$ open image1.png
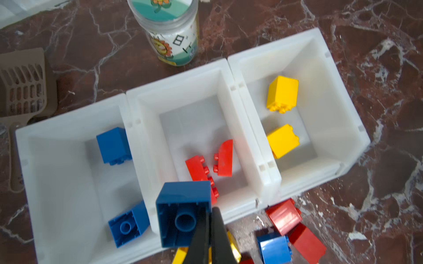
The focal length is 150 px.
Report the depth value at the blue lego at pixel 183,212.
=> 7.8 centimeters
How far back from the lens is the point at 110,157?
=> 20.1 centimeters
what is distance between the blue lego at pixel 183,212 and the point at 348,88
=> 33.1 centimeters
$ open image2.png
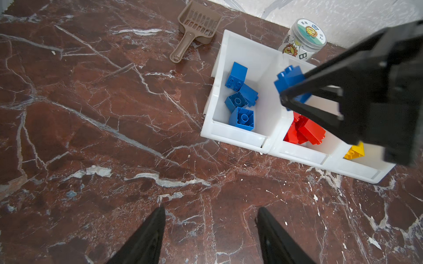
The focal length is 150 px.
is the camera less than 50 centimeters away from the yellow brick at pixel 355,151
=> Yep
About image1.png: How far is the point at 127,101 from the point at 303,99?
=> 24.5 centimeters
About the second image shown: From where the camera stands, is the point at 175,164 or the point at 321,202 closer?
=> The point at 175,164
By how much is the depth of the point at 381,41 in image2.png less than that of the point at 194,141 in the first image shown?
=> 12.9 centimeters
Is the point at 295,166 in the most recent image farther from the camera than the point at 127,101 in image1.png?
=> Yep
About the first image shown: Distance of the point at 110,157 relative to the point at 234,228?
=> 20.2 centimeters
